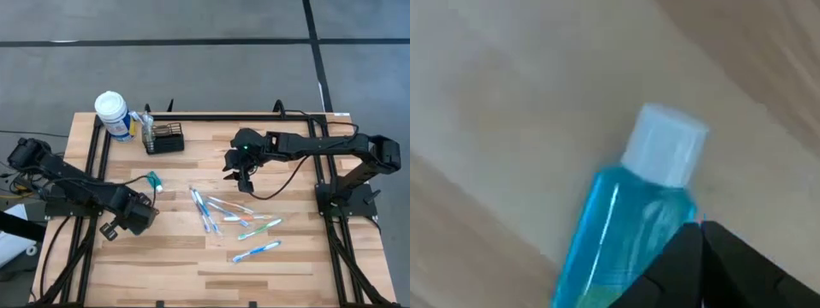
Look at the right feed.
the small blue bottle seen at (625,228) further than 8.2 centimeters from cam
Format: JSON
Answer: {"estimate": true}
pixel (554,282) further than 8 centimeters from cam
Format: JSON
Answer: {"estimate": true}
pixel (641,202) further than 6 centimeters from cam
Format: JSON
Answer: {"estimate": true}
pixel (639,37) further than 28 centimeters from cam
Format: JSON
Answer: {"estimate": false}
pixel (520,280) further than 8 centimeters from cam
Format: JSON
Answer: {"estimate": true}
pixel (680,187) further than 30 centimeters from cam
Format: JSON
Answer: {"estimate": false}
